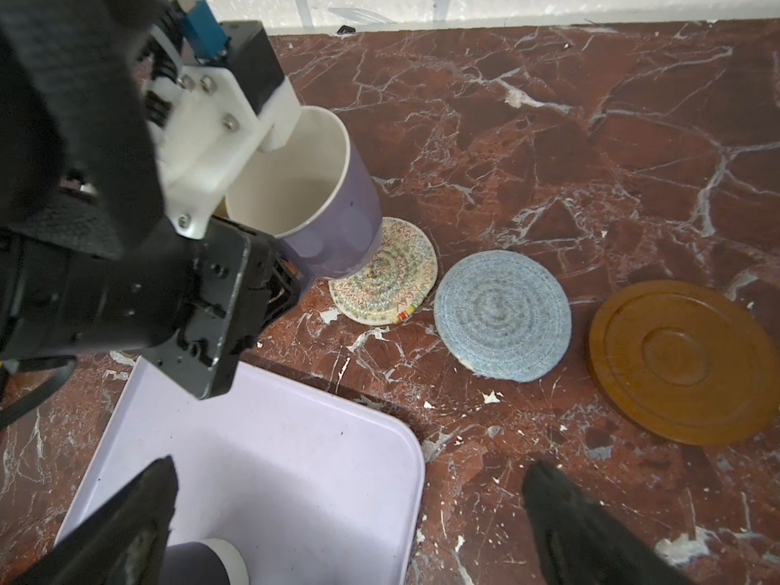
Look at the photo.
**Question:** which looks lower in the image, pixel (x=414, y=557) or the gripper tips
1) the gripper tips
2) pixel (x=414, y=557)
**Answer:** 2)

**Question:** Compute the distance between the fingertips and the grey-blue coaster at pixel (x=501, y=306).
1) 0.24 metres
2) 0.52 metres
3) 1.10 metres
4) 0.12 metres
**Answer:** 1)

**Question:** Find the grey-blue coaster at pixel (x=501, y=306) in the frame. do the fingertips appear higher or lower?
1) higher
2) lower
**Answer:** 2)

